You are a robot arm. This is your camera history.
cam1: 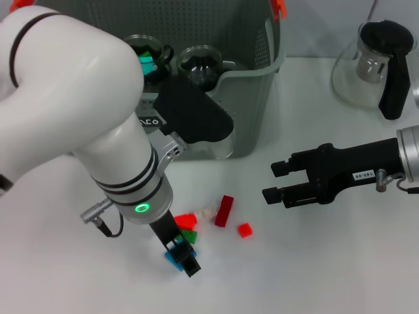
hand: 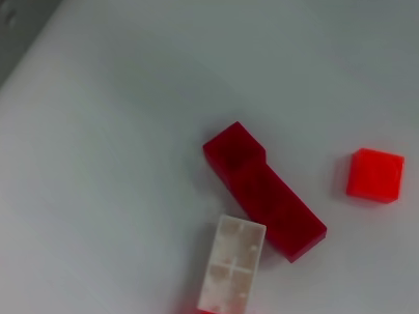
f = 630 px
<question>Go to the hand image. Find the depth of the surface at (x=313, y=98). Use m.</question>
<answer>~0.231 m</answer>
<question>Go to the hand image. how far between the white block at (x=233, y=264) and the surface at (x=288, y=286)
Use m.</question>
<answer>~0.024 m</answer>
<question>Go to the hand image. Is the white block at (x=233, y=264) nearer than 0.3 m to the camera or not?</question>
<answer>Yes</answer>
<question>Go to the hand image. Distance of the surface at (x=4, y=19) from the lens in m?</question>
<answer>~0.185 m</answer>
